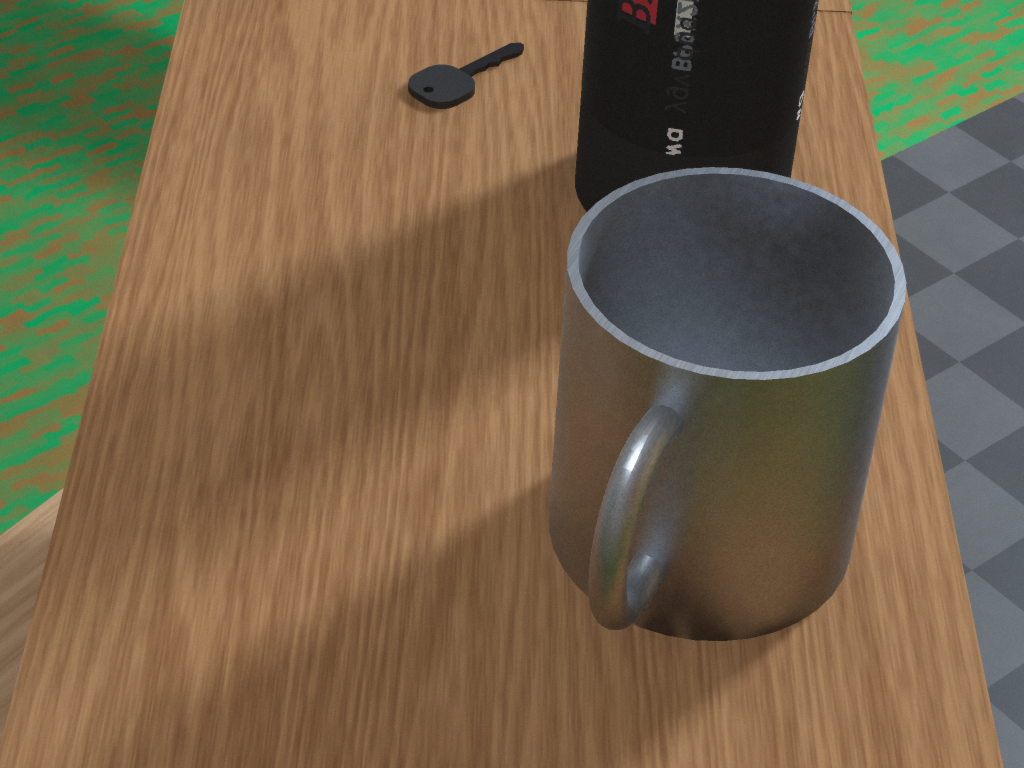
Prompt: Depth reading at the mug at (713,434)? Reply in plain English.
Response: About 533 millimetres.

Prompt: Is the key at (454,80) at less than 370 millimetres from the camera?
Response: no

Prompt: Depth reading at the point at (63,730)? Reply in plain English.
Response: About 553 millimetres.

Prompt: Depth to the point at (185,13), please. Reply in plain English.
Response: The depth is 817 millimetres.

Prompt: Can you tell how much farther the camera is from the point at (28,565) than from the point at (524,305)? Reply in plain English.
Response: Roughly 274 millimetres.

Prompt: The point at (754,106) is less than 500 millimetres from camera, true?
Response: no

